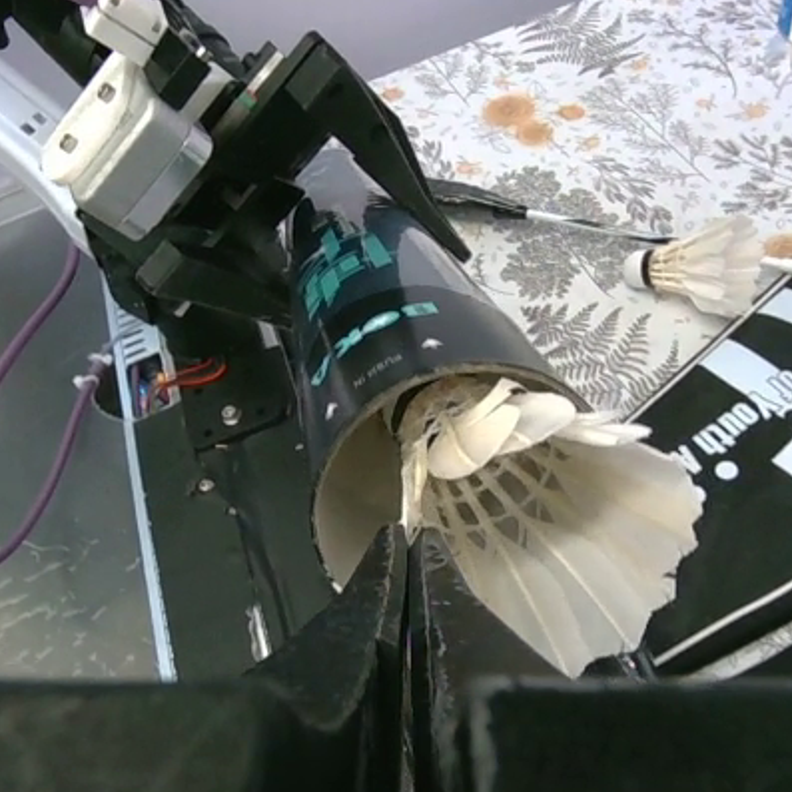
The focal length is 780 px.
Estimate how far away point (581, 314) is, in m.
0.551
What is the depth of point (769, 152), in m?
0.595
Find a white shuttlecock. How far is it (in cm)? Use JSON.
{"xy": [711, 266], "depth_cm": 48.3}
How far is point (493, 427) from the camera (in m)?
0.153
